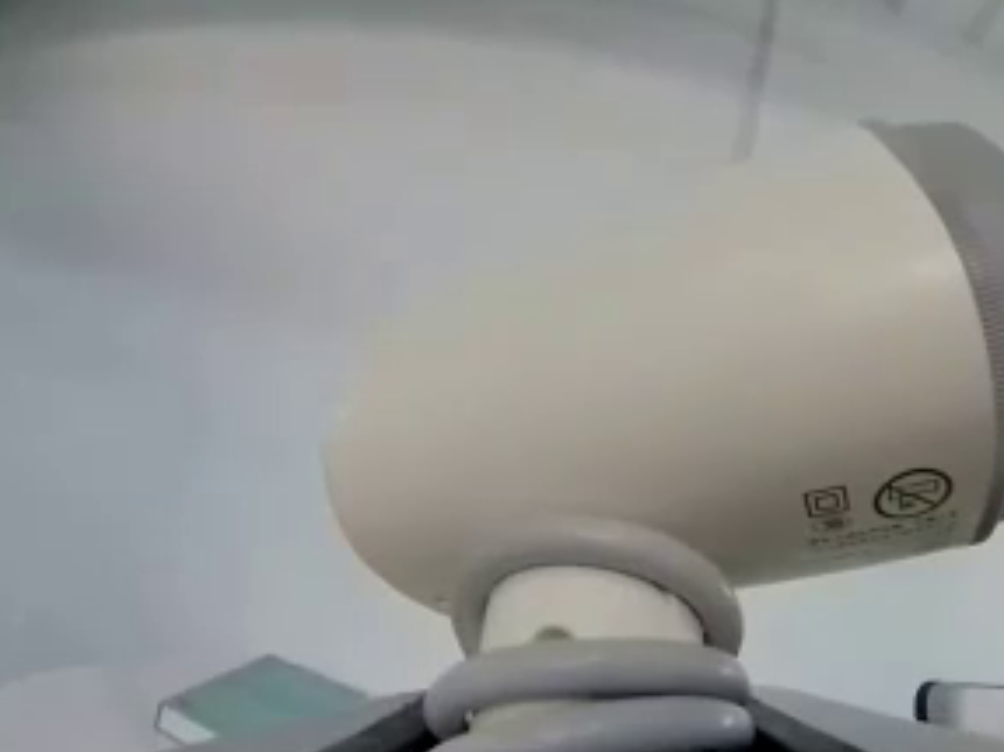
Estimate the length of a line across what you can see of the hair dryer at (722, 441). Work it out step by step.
Real size ~ 7.9 cm
Endpoints: (674, 210), (753, 587)
Size in the image = sqrt((753 - 674)**2 + (587 - 210)**2) = 385 px
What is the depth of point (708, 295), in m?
0.094
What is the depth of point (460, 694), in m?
0.085
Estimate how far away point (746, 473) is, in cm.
9.5
